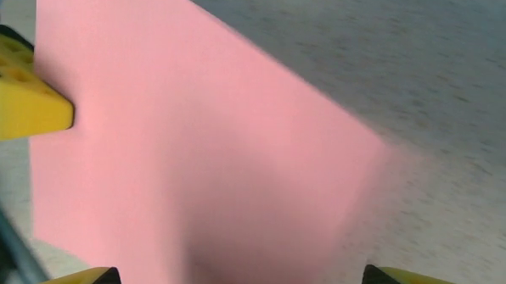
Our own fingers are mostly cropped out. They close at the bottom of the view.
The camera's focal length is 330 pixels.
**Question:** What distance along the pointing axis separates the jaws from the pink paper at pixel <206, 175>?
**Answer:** About 2.4 inches

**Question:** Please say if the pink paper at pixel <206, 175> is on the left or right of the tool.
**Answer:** Left

